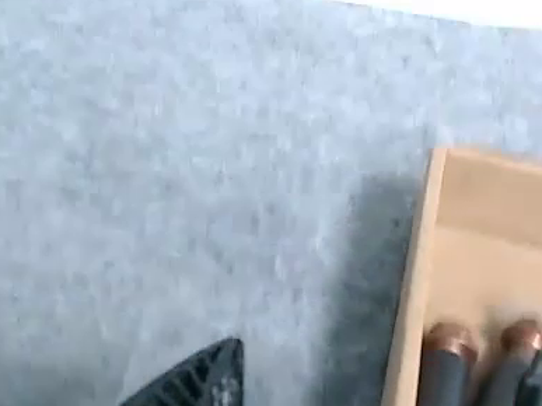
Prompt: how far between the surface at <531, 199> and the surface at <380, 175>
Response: 7.0 centimetres

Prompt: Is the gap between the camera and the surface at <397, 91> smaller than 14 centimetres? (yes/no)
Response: no

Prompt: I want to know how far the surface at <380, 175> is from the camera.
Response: 29.9 centimetres

